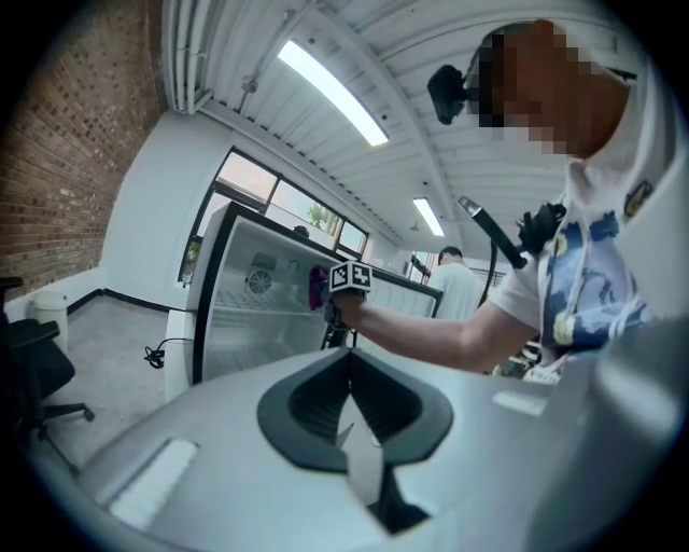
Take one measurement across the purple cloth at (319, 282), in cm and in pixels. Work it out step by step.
Physical span: about 12.5 cm
Opposite edges: (319, 265), (319, 307)
Apparent span = 307 - 265 = 42 px
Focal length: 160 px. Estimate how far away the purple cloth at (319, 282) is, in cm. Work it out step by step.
Distance = focal length * physical span / apparent span = 160 * 12.5 / 42 = 47.6 cm
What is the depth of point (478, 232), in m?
2.593
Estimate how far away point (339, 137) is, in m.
1.690
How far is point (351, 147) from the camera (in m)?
1.816
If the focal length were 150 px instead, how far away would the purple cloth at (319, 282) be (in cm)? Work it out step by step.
Distance = focal length * physical span / apparent span = 150 * 12.5 / 42 = 44.6 cm
